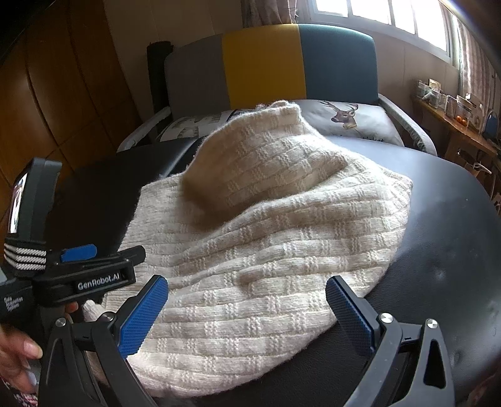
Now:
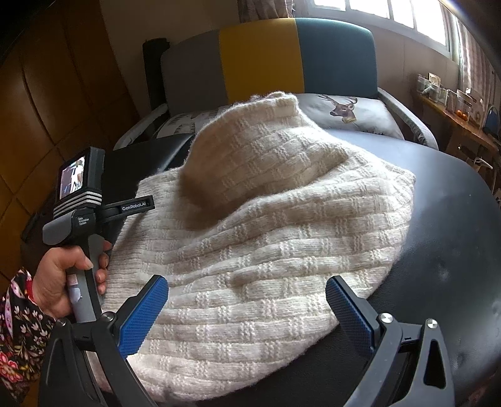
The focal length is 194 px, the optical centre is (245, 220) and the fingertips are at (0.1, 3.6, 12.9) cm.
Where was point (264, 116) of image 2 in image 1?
[268, 125]
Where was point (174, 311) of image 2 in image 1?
[182, 310]
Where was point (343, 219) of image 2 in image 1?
[342, 222]
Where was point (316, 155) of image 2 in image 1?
[317, 162]
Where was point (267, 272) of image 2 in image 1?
[271, 270]
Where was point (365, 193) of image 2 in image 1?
[363, 198]
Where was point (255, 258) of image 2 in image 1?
[260, 258]
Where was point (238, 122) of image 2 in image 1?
[244, 130]
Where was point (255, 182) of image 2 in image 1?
[258, 187]
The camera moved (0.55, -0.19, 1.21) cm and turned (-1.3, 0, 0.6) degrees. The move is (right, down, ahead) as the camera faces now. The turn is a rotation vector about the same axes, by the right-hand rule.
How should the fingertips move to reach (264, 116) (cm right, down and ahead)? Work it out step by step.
Match in image 1: (268, 125)
Lens distortion: too large to triangulate
Depth ≈ 19.7 cm
Right of the camera ≈ 2.1 cm
Down from the camera ≈ -11.7 cm
Offset = (right, down, depth) - fingertips = (2.1, -11.7, 19.7) - (0.1, 3.6, 12.9) = (2.0, -15.3, 6.8) cm
Between the fingers? no
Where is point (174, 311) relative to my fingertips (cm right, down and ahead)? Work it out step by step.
Match in image 1: (182, 310)
Lens distortion: too large to triangulate
Depth ≈ 15.1 cm
Right of the camera ≈ -6.3 cm
Down from the camera ≈ 8.2 cm
Offset = (right, down, depth) - fingertips = (-6.3, 8.2, 15.1) - (0.1, 3.6, 12.9) = (-6.4, 4.6, 2.2) cm
Between the fingers? no
